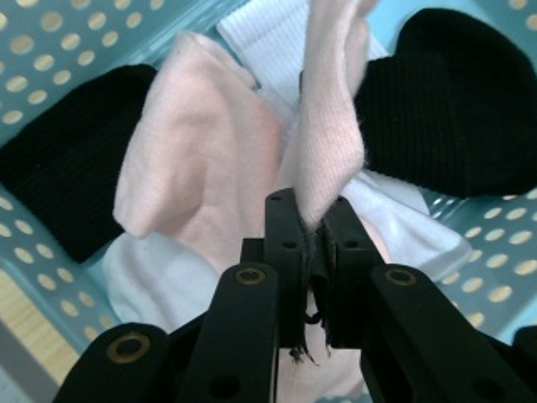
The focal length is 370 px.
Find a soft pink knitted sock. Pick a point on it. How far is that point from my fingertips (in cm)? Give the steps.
Where the fingertips would meet: at (302, 225), depth ~ 11.4 cm
Soft pink knitted sock: at (202, 162), depth ~ 15.2 cm
Ahead = object depth - fingertip depth = 15.2 - 11.4 = 3.8 cm
Right of the fingertips ~ -3.9 cm
Down from the fingertips ~ -2.4 cm
Distance = sqrt(ahead**2 + right**2 + down**2) = sqrt(3.8**2 + (-3.9)**2 + (-2.4)**2) = 6.0 cm
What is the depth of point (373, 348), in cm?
7.6
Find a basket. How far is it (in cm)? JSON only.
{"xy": [9, 52], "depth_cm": 14.4}
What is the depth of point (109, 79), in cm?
18.4
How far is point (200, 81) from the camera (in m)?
0.139
